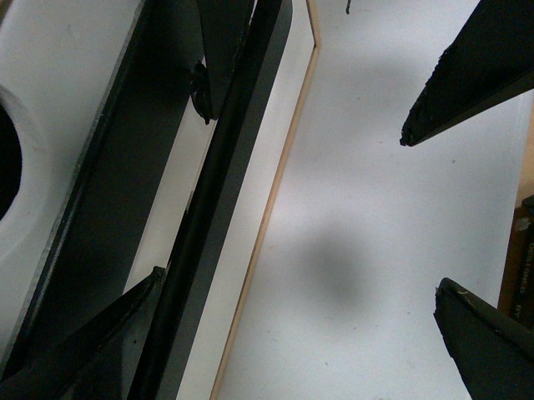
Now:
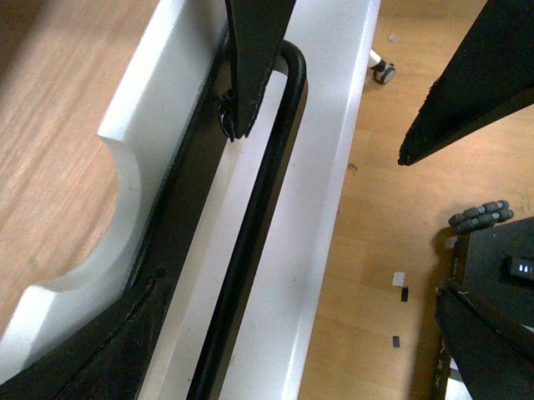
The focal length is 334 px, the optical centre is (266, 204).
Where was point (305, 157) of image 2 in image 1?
[464, 148]
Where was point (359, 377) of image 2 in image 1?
hidden
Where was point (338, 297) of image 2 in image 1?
hidden
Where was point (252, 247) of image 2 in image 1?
moved
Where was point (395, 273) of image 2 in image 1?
hidden
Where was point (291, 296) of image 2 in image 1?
hidden
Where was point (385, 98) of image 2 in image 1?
hidden
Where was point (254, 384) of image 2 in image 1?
out of view
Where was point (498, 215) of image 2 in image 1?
out of view
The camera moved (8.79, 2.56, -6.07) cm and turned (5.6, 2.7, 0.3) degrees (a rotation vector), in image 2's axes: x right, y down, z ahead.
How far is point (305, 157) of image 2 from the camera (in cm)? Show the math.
In image 1: (464, 148)
Lens distortion: small
Corrected for the turn = (464, 148) rotated by (-5.6, -2.7, -0.3) degrees = (441, 181)
Shift in x = 441 - 305 = 136 px
Pixels from centre = 441 - 266 = 175 px
Depth = (focal length * move right - pixels from centre * move ahead) / shift = (334 * 8.79 - 175 * (-6.07)) / 136 = (2935.86 - (-1062.25)) / 136 = 3998.11 / 136 = 29.4 cm
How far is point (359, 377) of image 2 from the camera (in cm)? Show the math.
In image 1: hidden, so can't triangulate
Depth ≈ 85.3 cm
